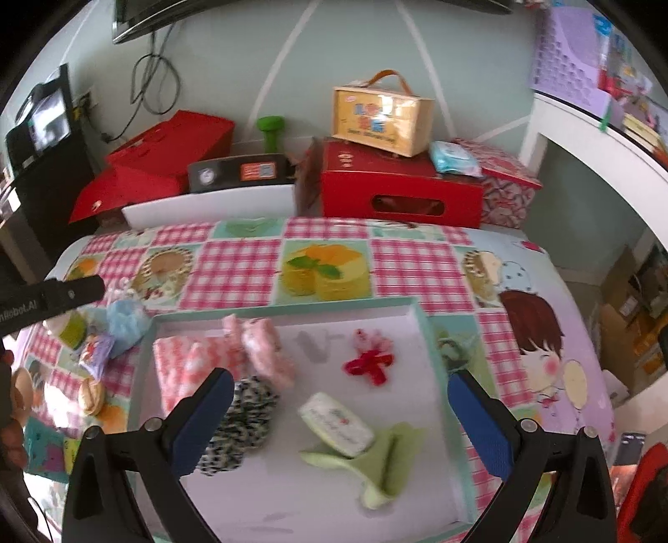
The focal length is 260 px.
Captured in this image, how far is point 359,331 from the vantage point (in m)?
0.245

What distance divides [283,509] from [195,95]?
0.856m

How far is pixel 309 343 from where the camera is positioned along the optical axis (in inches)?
9.92

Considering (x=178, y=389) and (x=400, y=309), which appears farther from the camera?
(x=400, y=309)

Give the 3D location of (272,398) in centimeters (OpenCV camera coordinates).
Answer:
(-5.2, 8.1, 18.4)

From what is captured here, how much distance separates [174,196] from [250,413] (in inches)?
17.30

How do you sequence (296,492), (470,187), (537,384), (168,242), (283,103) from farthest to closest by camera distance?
(283,103) → (470,187) → (168,242) → (537,384) → (296,492)

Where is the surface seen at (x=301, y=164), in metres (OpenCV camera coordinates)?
(-0.071, -0.250, 0.447)

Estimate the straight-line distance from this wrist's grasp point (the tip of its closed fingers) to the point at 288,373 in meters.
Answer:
0.069

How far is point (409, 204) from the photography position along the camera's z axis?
0.453 m

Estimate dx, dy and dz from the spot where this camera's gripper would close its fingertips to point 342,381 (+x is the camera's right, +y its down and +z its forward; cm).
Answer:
(0.3, 4.4, 9.8)

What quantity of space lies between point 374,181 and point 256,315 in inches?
12.73

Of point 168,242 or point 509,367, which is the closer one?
point 509,367

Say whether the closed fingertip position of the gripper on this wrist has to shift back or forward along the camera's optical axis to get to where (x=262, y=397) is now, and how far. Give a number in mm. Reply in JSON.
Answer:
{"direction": "forward", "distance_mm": 47}

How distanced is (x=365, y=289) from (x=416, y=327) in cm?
7.8

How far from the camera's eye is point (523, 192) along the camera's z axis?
1.527 feet

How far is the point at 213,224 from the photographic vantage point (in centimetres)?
37.5

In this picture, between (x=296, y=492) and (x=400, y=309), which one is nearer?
(x=296, y=492)

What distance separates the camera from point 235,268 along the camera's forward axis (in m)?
0.319

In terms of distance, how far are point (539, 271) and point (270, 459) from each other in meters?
0.449

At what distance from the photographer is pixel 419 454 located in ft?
0.598

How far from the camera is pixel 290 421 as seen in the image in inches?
7.94

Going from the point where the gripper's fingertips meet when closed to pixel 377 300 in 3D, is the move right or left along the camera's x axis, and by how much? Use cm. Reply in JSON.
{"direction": "right", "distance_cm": 3.8}

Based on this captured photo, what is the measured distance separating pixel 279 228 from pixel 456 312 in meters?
0.271

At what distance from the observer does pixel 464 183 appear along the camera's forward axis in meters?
0.431

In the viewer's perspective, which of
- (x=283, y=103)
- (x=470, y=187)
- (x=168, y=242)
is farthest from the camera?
(x=283, y=103)

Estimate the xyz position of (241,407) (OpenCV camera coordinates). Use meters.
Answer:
(-0.072, 0.083, 0.167)
